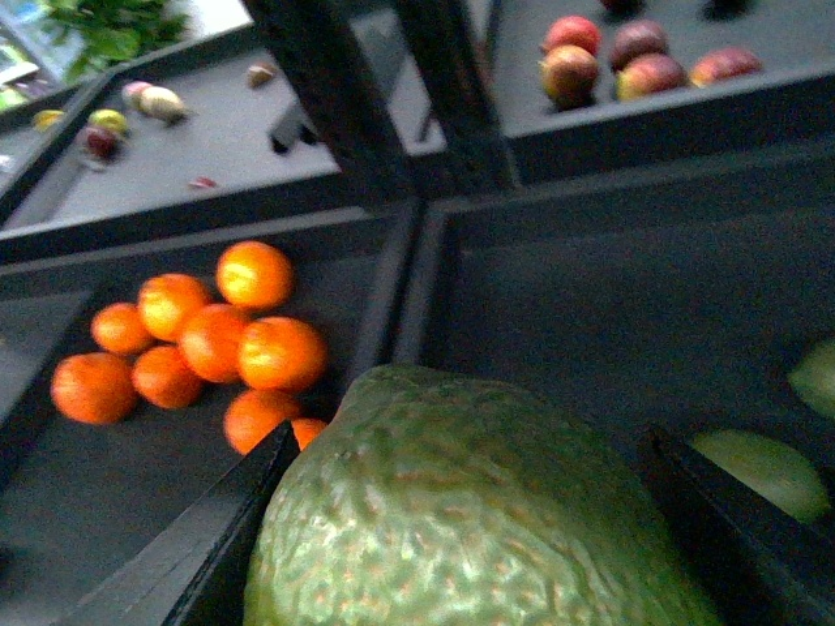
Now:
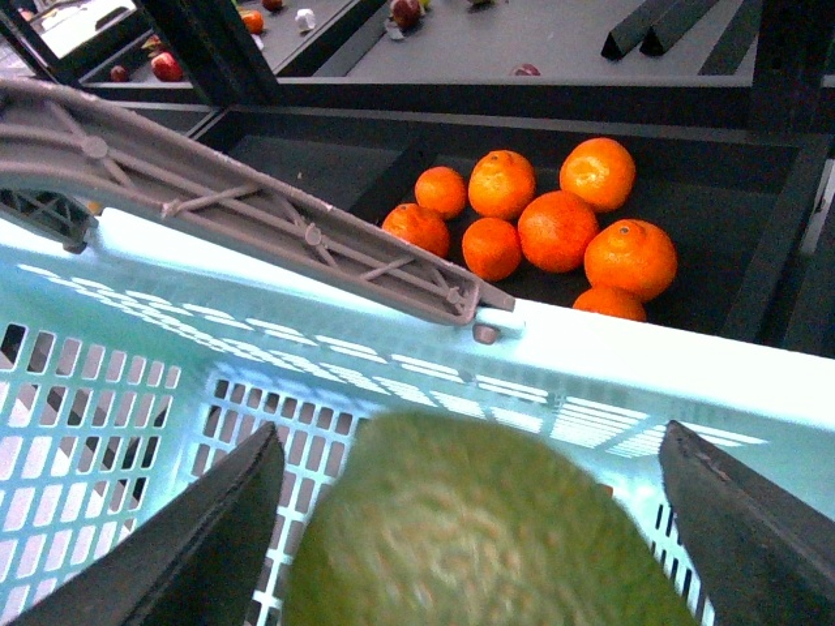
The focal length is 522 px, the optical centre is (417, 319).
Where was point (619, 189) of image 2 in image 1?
[274, 286]
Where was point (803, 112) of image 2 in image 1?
[386, 186]
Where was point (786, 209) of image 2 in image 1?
[387, 274]
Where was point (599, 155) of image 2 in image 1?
[244, 261]
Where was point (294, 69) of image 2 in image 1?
out of view
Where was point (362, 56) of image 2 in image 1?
[64, 193]
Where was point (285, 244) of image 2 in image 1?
out of view
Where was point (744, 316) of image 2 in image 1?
hidden
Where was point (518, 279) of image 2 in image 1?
[203, 399]
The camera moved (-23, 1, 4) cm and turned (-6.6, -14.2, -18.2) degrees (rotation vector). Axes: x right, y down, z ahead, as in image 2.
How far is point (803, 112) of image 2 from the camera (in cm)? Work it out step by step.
Same point in image 1: (386, 186)
Lens distortion: small
Without the rotation = (386, 186) rotated by (6.6, 14.2, 18.2) degrees = (572, 134)
Parallax in x = 572 − 803 = -231 px
Pixels from centre = 572 − 417 = 155 px
Depth = (focal length × move right − pixels from centre × move ahead) / parallax = (522 × (-23) − 155 × 4) / (-231) = (-12006 − 620) / (-231) = -12626 / (-231) = 54.7 cm
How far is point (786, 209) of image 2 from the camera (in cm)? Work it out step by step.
Same point in image 1: (387, 274)
Lens distortion: small
Without the rotation = (387, 274) rotated by (6.6, 14.2, 18.2) degrees = (542, 225)
Parallax in x = 542 − 786 = -244 px
Pixels from centre = 542 − 417 = 125 px
Depth = (focal length × move right − pixels from centre × move ahead) / parallax = (522 × (-23) − 125 × 4) / (-244) = (-12006 − 500) / (-244) = -12506 / (-244) = 51.3 cm
